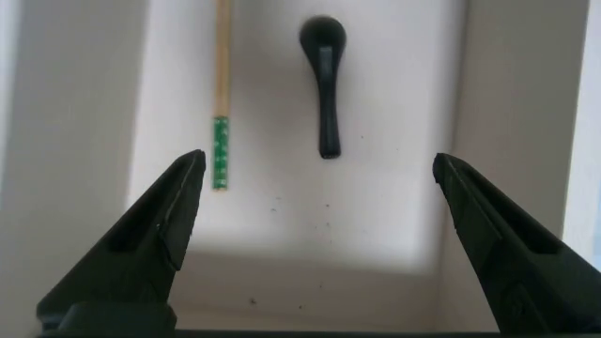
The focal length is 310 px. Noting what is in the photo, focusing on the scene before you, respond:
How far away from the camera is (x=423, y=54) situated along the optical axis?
23.4cm
